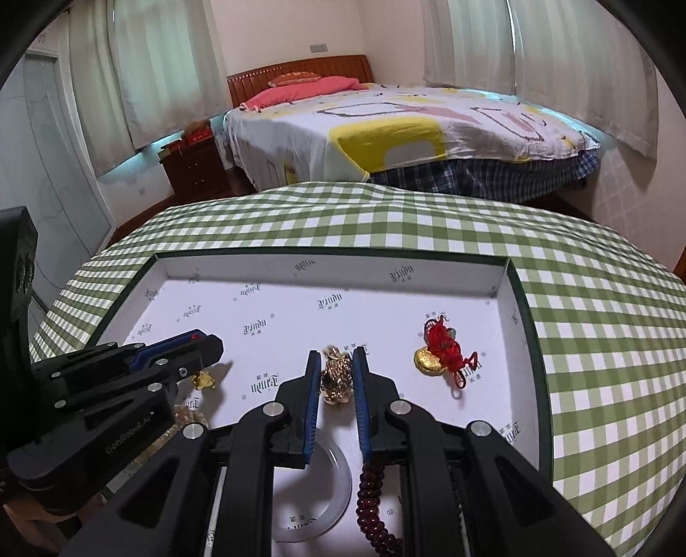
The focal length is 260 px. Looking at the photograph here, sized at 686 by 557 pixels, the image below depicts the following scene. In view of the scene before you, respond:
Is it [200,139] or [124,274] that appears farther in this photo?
[200,139]

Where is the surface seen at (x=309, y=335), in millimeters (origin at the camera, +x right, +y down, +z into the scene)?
(-17, 28, 176)

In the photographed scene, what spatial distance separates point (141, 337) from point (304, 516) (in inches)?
8.23

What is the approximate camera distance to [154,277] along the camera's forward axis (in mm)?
236

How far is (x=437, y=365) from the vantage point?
0.460 feet

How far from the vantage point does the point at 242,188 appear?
180.9cm

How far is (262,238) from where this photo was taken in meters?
0.276

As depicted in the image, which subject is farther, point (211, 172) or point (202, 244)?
point (211, 172)

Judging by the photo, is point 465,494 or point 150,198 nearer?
point 465,494

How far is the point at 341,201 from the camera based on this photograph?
0.325 m

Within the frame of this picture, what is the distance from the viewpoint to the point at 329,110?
0.540m

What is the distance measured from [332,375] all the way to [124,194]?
8.683 ft

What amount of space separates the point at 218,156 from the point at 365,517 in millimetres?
2154

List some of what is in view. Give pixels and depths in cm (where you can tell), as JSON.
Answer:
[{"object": "white bangle", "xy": [339, 484]}, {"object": "gold chain ornament", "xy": [338, 379]}, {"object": "gold ingot", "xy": [428, 362], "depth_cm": 14.3}]

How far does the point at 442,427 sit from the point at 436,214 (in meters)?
0.222

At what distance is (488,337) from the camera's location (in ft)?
0.491

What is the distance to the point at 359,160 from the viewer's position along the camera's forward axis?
1.206 ft

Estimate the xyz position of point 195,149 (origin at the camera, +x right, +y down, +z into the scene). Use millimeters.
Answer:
(-1039, -1077, 1539)
